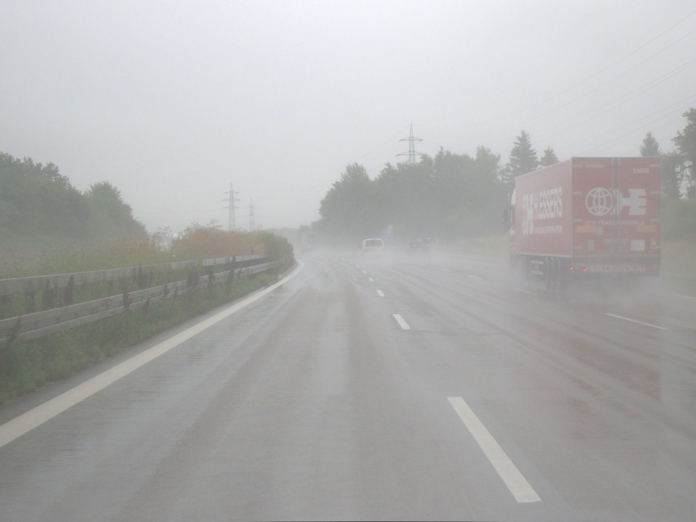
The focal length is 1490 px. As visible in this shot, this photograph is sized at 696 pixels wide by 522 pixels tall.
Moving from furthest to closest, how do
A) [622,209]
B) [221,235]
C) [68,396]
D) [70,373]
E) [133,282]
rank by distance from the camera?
[221,235]
[622,209]
[133,282]
[70,373]
[68,396]

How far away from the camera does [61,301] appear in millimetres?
18642

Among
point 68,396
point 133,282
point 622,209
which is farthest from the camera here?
point 622,209

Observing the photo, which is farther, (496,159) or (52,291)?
(496,159)

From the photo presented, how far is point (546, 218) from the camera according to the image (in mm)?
42665

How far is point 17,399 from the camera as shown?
14381 millimetres

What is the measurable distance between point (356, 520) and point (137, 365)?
438 inches

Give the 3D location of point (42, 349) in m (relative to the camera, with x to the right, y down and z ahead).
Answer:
(-3.44, 0.99, 16.83)

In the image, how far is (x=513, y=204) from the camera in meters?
42.6

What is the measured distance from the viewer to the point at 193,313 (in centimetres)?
3086

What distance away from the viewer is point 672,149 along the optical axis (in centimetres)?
4229

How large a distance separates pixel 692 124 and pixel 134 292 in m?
21.9

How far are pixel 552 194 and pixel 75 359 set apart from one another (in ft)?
89.0

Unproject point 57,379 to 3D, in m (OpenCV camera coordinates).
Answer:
(-3.18, 1.29, 16.35)

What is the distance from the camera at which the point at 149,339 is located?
77.5 feet

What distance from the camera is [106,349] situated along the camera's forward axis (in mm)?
20918

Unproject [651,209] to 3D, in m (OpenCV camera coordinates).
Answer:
(8.64, -1.46, 42.30)

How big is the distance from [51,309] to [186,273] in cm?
1348

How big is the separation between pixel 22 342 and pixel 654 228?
2964 centimetres

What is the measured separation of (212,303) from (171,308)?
6.77 m

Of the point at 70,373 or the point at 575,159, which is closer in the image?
the point at 70,373

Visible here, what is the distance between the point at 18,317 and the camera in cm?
1663
